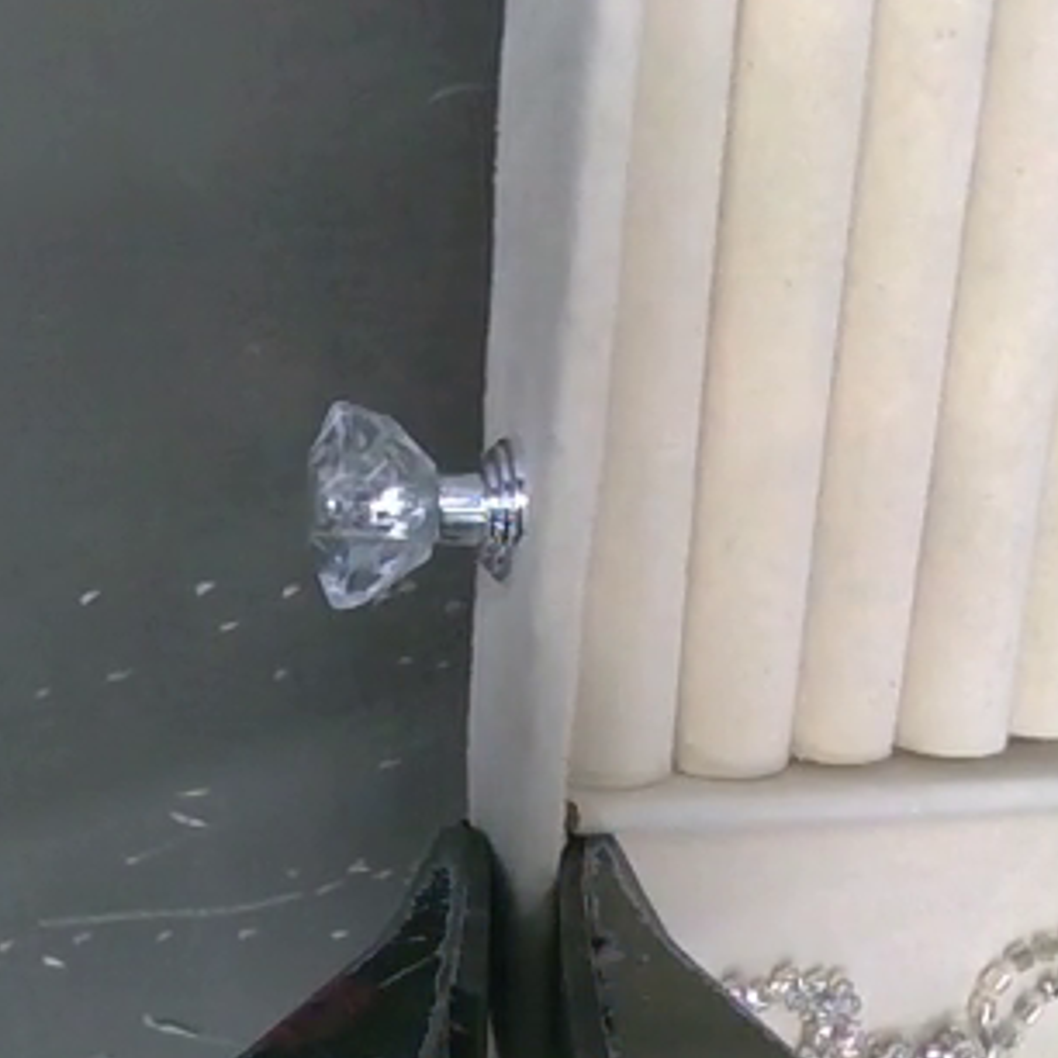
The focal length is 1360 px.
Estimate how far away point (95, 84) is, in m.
0.169
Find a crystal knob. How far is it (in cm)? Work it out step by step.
Pixel: (382, 503)
Opposite edges: (311, 506), (525, 496)
Apparent span = sqrt((525 - 311)^2 + (506 - 496)^2) = 214 px
Physical span ≈ 2.1 cm
Depth = focal length * physical span / apparent span = 1360 * 2.1 / 214 = 13.3 cm
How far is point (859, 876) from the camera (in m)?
0.195
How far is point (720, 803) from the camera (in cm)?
18.0
